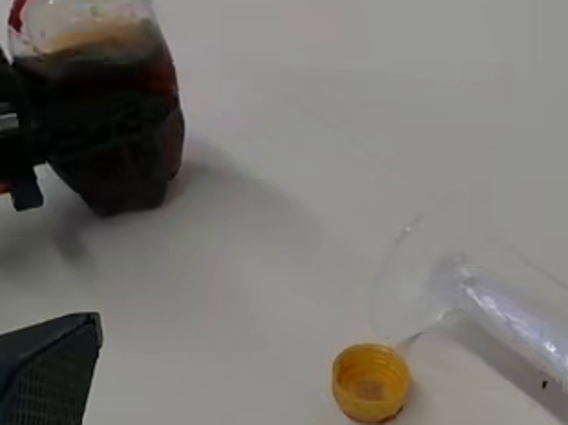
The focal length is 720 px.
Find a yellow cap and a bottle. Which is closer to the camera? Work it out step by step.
Yellow cap: pixel (371, 374), depth ≈ 28.1 cm
Bottle: pixel (90, 55), depth ≈ 31.1 cm
Comparison: 28.1 < 31.1
Closer: yellow cap
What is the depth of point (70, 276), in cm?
34.3
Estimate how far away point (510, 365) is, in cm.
29.1
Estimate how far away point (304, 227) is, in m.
0.356
